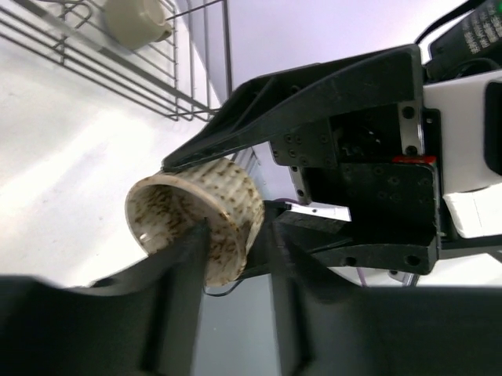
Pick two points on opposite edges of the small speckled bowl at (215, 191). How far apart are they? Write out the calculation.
True size: about 6.5 cm
Edges: (140, 180), (253, 241)
Apparent size = sqrt((253 - 140)^2 + (241 - 180)^2) = 128 px
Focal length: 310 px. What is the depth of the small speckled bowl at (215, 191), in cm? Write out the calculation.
Distance from the camera = focal length * true size / apparent size = 310 * 6.5 / 128 = 15.7 cm
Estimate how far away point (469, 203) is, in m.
0.347
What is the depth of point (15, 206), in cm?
28.4
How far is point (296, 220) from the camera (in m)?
0.207
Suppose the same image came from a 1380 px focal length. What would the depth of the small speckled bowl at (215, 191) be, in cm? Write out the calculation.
Distance from the camera = focal length * true size / apparent size = 1380 * 6.5 / 128 = 70.1 cm
